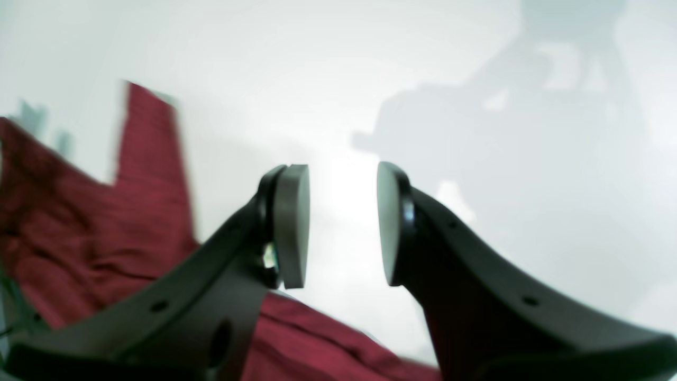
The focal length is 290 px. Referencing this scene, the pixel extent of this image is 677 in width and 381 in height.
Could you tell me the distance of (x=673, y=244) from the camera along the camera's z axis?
0.16 m
